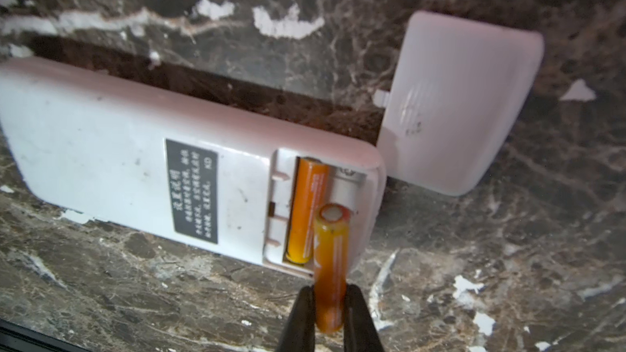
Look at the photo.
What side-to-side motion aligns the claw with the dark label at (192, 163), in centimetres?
Roughly 4.1 centimetres left.

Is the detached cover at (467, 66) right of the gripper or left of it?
Right!

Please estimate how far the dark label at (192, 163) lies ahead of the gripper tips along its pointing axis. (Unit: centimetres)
I'd say 1.2 centimetres.

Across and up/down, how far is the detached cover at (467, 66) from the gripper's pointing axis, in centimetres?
You'd move 3.9 centimetres right and 7.3 centimetres up.

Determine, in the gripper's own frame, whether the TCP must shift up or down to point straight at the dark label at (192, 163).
Go up.

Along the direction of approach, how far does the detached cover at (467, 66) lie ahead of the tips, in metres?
0.012 metres.

